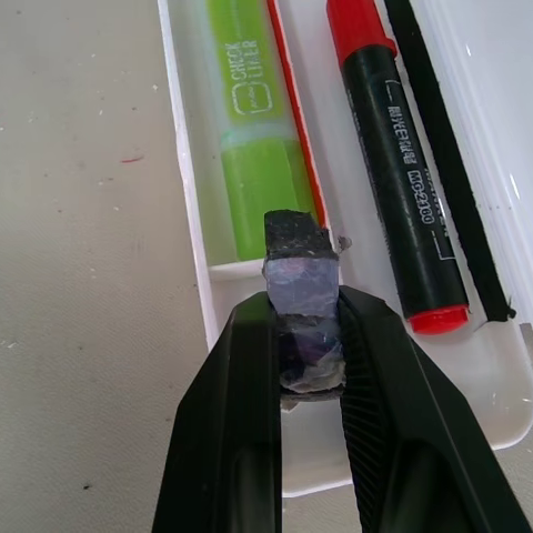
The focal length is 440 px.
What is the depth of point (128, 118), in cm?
14.4
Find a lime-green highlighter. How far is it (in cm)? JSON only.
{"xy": [261, 149], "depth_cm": 13.0}
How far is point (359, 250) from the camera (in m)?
0.139
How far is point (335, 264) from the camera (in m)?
0.089
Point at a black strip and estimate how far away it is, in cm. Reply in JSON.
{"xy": [433, 113], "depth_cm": 14.1}
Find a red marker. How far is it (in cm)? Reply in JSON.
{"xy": [431, 289], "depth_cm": 12.0}
